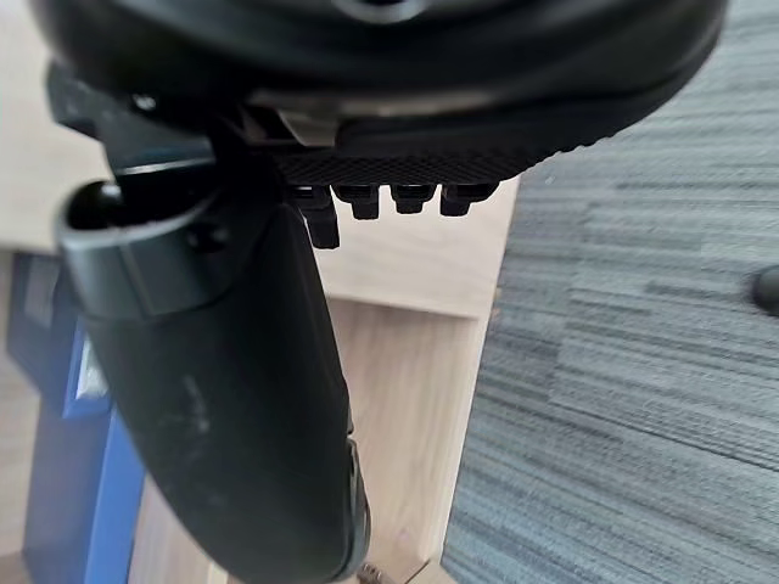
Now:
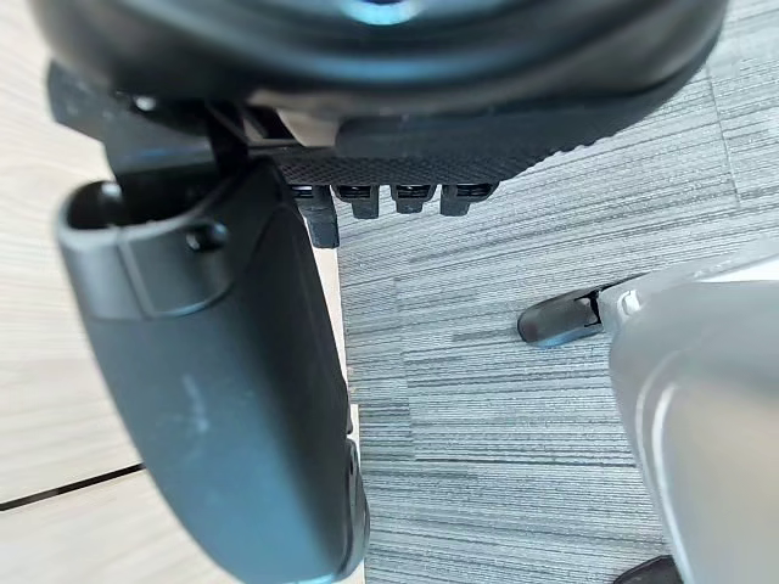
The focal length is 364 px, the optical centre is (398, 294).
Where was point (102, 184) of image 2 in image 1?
on the gripper
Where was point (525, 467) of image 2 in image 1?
[689, 450]
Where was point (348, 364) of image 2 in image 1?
[498, 286]
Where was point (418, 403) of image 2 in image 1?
[573, 347]
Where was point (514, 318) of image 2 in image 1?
[745, 282]
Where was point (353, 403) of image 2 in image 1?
[493, 325]
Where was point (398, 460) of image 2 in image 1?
[528, 397]
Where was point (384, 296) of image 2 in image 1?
[567, 220]
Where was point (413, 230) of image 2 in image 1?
[635, 149]
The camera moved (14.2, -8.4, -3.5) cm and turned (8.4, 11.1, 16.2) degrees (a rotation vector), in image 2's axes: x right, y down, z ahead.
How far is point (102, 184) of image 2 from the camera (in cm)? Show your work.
Same point in image 1: it moves with the camera, so can't triangulate
Depth by eye ≈ 5.4 cm
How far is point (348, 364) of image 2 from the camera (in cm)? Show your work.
Same point in image 1: (498, 286)
Lens distortion: small
With the camera's turn undone = (498, 286) rotated by (-8.4, -11.1, -16.2) degrees = (428, 321)
Parallax in x = 428 − 348 = 80 px
Pixels from centre = 428 − 398 = 30 px
Depth = (focal length × move right − pixels from centre × move ahead) ÷ parallax = (364 × 14.2 − 30 × (-3.5)) ÷ 80 = (5168.8 − (-105)) ÷ 80 = 5273.8 ÷ 80 = 65.9 cm
